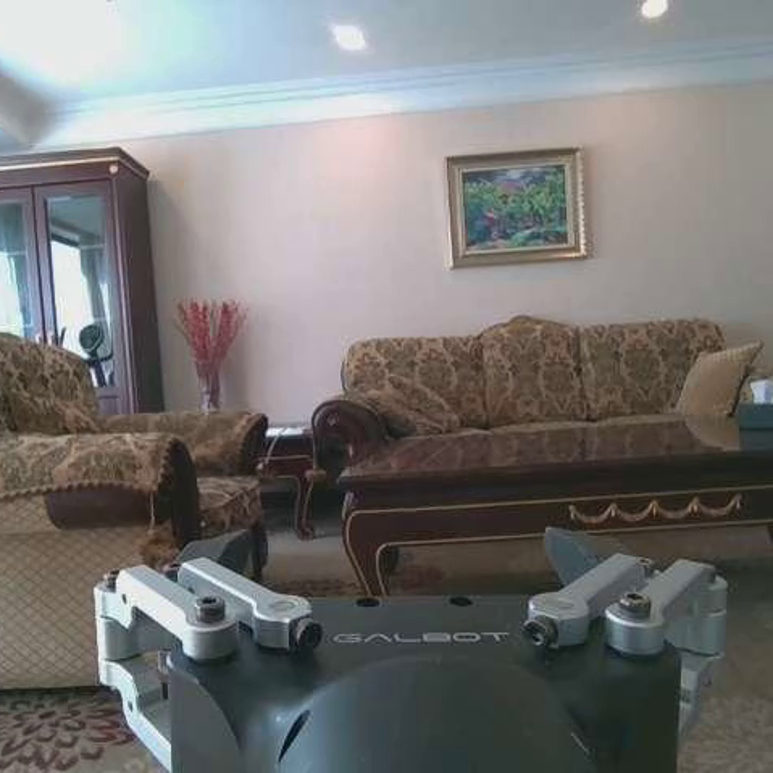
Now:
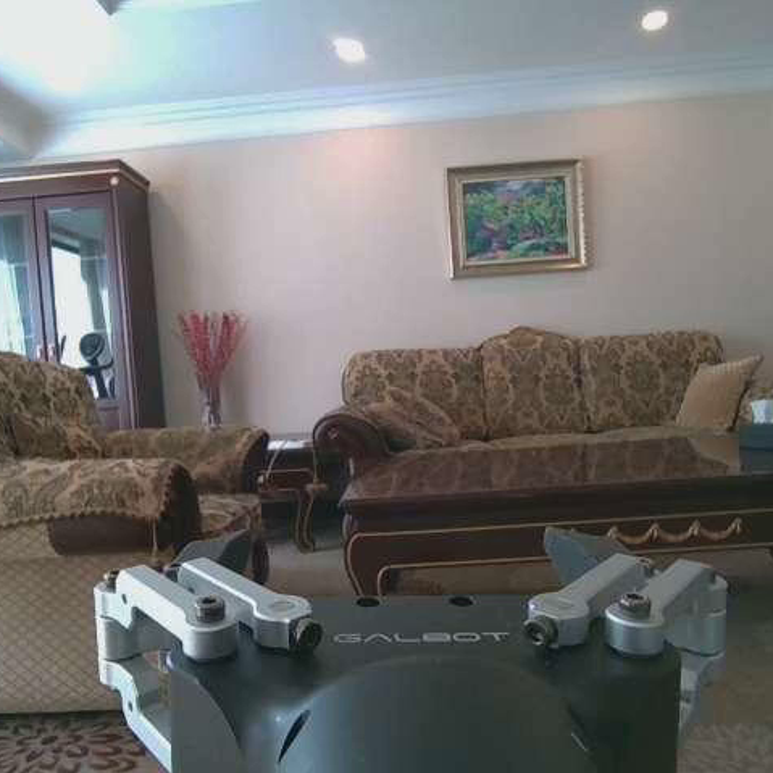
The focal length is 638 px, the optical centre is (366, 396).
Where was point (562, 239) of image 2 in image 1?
[561, 228]
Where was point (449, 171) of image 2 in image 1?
[448, 160]
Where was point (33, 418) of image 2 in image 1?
[31, 398]
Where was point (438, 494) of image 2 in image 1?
[436, 471]
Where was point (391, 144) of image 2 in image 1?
[391, 133]
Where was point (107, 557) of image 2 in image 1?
[105, 531]
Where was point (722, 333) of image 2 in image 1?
[721, 322]
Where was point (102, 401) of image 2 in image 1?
[101, 389]
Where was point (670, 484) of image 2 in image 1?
[669, 461]
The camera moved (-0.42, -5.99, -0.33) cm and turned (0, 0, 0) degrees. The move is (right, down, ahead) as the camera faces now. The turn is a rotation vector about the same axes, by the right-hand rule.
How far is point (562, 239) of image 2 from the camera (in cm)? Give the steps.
Match in image 1: (561, 228)
Lens distortion: small
Corrected for the turn = (561, 228) rotated by (0, 0, 0) degrees = (561, 228)
Disparity in y = 228 − 239 = -11 px
Pixels from centre = 228 − 396 = -168 px
Depth = (focal length × move down − pixels from centre × move ahead) / disparity = (638 × (-5.99) − (-168) × (-0.33)) / (-11) = (-3821.62 − 55.44) / (-11) = -3877.06 / (-11) = 352.5 cm
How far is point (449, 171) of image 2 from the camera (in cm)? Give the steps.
Match in image 1: (448, 160)
Lens distortion: small
Corrected for the turn = (448, 160) rotated by (0, 0, 0) degrees = (448, 160)
Disparity in y = 160 − 171 = -11 px
Pixels from centre = 160 − 396 = -236 px
Depth = (focal length × move down − pixels from centre × move ahead) / disparity = (638 × (-5.99) − (-236) × (-0.33)) / (-11) = (-3821.62 − 77.88) / (-11) = -3899.5 / (-11) = 354.5 cm
